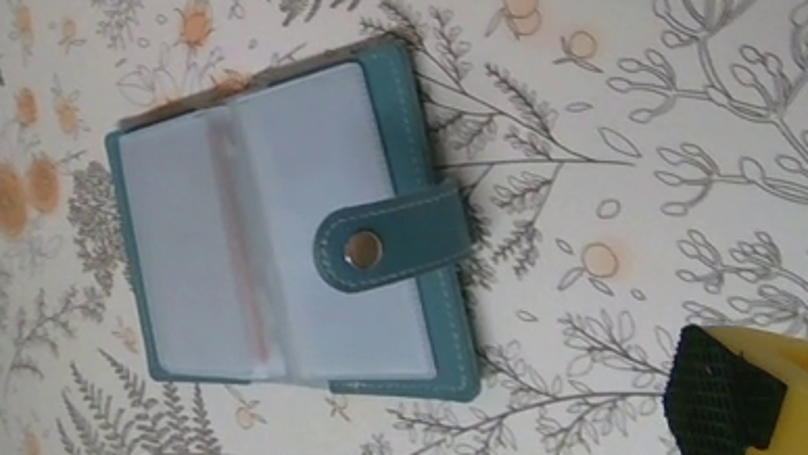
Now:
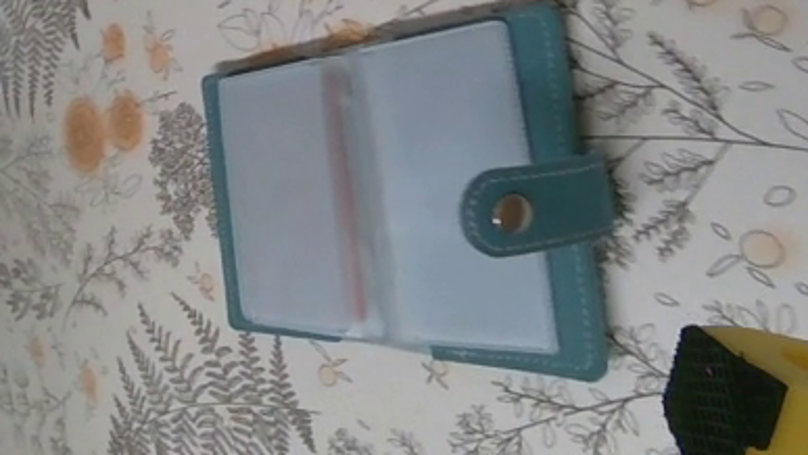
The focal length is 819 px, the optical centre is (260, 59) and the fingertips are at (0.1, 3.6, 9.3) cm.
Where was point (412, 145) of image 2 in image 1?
[291, 186]
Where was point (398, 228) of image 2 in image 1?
[287, 269]
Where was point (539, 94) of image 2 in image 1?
[395, 130]
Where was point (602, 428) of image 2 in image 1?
[485, 446]
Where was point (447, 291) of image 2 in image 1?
[336, 325]
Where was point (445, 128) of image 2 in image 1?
[319, 168]
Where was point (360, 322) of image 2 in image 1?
[263, 363]
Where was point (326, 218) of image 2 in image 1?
[224, 264]
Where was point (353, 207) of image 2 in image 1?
[246, 252]
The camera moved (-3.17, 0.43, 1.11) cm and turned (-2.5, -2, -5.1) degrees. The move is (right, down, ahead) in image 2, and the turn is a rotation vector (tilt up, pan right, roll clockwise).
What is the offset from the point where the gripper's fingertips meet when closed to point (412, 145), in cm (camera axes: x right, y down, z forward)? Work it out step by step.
Match in image 1: (291, 186)
Lens distortion: small
Corrected for the turn = (291, 186) rotated by (2.5, 2, 5.1) degrees = (310, 153)
Parallax in x = 310 − 412 = -102 px
Pixels from centre = 310 − 260 = 50 px
Depth = (focal length × move right − pixels from centre × move ahead) ÷ parallax = (819 × (-3.17) − 50 × 1.11) ÷ (-102) = (-2596.23 − 55.5) ÷ (-102) = -2651.73 ÷ (-102) = 26.0 cm
Right of the camera = (x − centre x) × depth ÷ focal length = (412 − 260) × 26.0 ÷ 819 = 4.8 cm
Down from the camera = (y − centre y) × depth ÷ focal length = (145 − 59) × 26.0 ÷ 819 = 2.7 cm
Offset = (right, down, depth) − fingertips = (4.8, 2.7, 26.0) − (0.1, 3.6, 9.3) = (4.7, -0.9, 16.7) cm
Would closing now pinch that exact spot? no
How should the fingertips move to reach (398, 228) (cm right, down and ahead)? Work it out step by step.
Match in image 1: (287, 269)
Lens distortion: small
Corrected for the turn = (287, 269) rotated by (2.5, 2, 5.1) degrees = (298, 234)
Parallax in x = 298 − 398 = -100 px
Pixels from centre = 298 − 260 = 38 px
Depth = (focal length × move right − pixels from centre × move ahead) ÷ parallax = (819 × (-3.17) − 38 × 1.11) ÷ (-100) = (-2596.23 − 42.18) ÷ (-100) = -2638.41 ÷ (-100) = 26.4 cm
Right of the camera = (x − centre x) × depth ÷ focal length = (398 − 260) × 26.4 ÷ 819 = 4.4 cm
Down from the camera = (y − centre y) × depth ÷ focal length = (228 − 59) × 26.4 ÷ 819 = 5.4 cm
Offset = (right, down, depth) − fingertips = (4.4, 5.4, 26.4) − (0.1, 3.6, 9.3) = (4.3, 1.8, 17.1) cm
Would closing now pinch that exact spot? no
